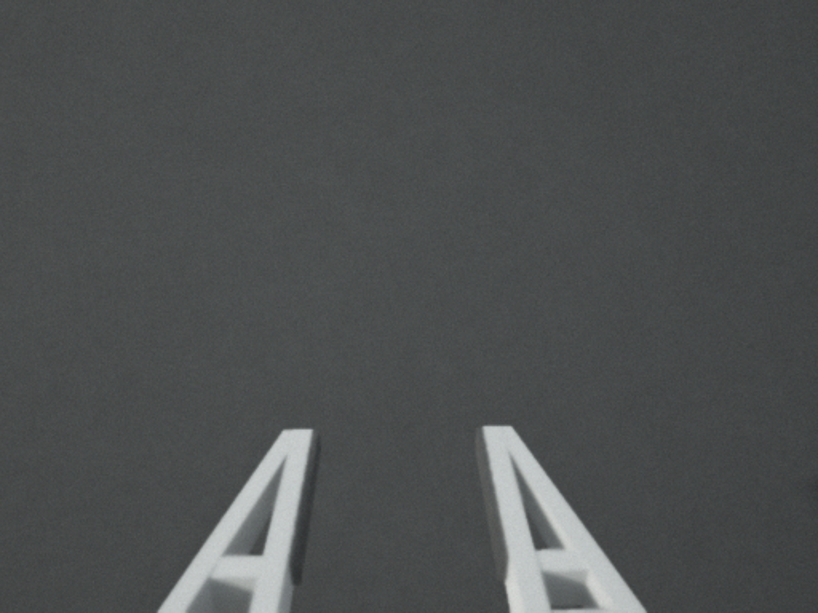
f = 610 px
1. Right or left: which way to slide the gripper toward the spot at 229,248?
left
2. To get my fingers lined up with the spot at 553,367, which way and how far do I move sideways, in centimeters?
right 4.9cm
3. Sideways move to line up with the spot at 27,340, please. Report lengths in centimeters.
left 11.1cm
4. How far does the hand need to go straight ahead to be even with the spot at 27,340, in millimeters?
~87mm
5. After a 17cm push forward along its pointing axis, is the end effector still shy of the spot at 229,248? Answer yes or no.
no
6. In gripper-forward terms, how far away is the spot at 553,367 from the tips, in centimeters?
~8.6cm
